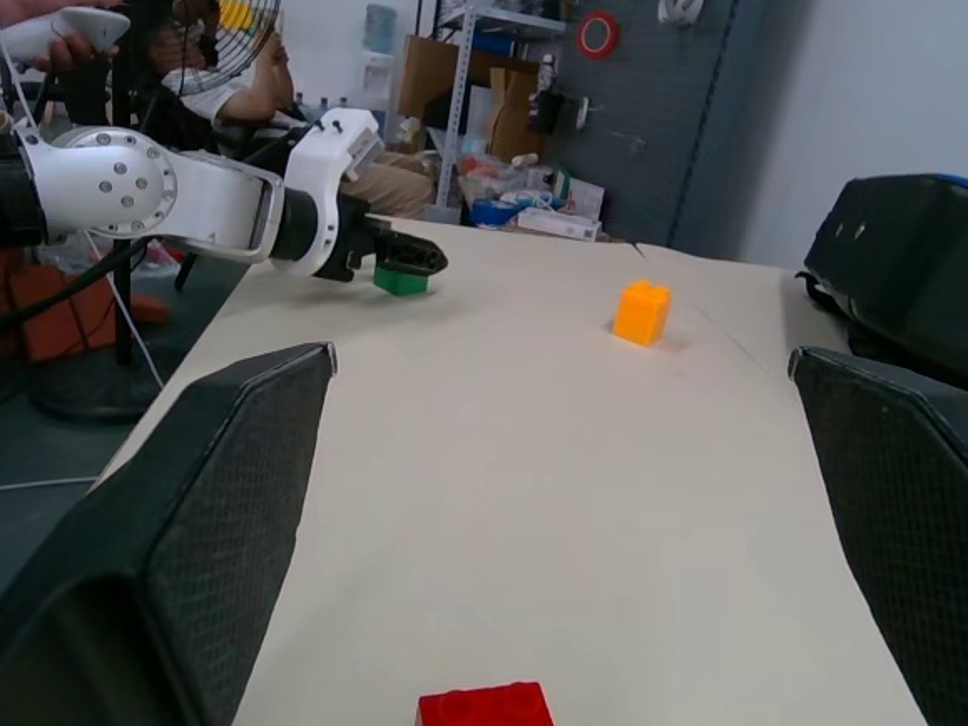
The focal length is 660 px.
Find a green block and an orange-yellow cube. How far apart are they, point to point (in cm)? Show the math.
Green block: at (400, 283), depth: about 52.0 cm
Orange-yellow cube: at (644, 303), depth: about 52.4 cm
Gap in the image plane: about 19.3 cm
Depth gap = 52.4 - 52.0 = 0.4 cm
Straight-line distance = sqrt(gap in the image plane^2 + depth gap^2) = sqrt(19.3^2 + 0.4^2) = 19.3 cm
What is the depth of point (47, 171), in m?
0.33
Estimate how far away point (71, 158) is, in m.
0.33
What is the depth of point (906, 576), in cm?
7.2
